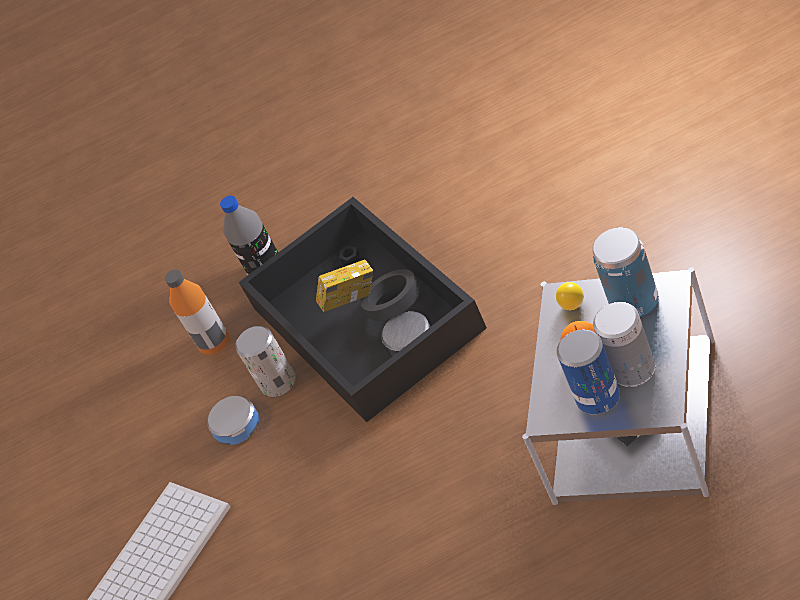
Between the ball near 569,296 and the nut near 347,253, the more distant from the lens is the nut.
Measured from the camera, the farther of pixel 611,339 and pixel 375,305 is pixel 375,305.
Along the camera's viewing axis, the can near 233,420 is 2.85 m out.
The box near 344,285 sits 2.87 m from the camera.
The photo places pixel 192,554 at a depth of 2.72 m.
